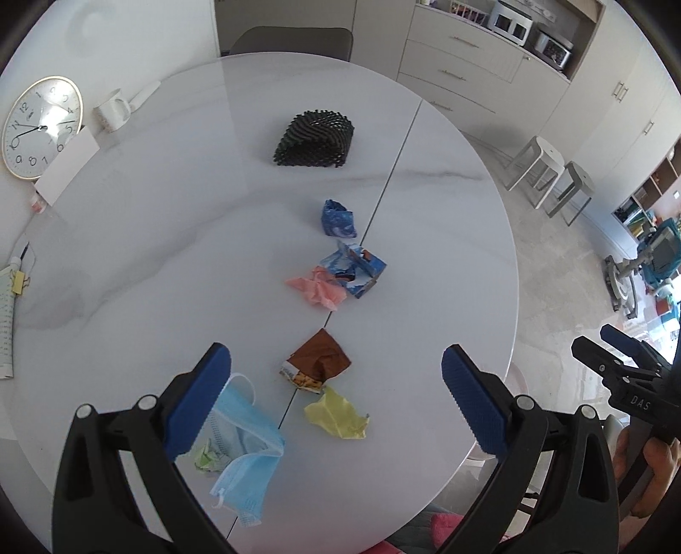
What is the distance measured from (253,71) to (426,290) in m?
0.71

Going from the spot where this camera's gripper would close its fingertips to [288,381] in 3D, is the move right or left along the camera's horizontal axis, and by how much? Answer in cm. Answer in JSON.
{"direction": "left", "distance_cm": 4.7}

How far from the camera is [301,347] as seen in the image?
0.25 meters

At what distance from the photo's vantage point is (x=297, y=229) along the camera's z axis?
1.041ft

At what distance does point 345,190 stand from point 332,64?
52.9cm

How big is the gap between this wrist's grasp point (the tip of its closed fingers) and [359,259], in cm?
14.6

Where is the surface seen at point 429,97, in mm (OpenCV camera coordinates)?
(715, -1383, 1555)

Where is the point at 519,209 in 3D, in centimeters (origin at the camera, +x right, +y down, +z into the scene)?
(126.8, -48.5, 144.4)

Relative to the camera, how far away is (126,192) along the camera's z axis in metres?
0.33

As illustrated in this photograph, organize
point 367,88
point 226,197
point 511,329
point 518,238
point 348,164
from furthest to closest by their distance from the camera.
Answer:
point 518,238, point 367,88, point 348,164, point 226,197, point 511,329

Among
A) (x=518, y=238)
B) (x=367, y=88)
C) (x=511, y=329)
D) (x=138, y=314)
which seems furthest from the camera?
(x=518, y=238)

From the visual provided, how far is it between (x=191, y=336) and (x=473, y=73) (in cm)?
211.0

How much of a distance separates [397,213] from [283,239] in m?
0.16

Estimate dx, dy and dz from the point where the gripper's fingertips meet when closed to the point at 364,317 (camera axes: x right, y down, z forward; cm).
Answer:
(3.1, 0.6, 14.9)

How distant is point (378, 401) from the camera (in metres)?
0.24

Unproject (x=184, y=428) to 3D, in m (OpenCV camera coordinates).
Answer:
(-0.048, 0.047, 0.062)

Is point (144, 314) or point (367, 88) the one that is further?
point (367, 88)

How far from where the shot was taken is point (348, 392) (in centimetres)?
24.5

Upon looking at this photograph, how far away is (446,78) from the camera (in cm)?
134.9

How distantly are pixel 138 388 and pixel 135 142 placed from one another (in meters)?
0.50

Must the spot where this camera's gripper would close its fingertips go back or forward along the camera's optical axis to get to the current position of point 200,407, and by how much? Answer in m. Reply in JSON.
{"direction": "back", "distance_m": 0.056}

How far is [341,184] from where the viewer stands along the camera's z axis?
0.35 metres

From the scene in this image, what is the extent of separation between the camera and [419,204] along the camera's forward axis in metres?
0.35

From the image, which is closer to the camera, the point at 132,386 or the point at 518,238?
the point at 132,386

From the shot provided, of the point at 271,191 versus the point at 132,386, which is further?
the point at 271,191

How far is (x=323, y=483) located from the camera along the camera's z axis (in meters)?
0.20

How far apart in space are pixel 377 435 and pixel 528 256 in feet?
5.21
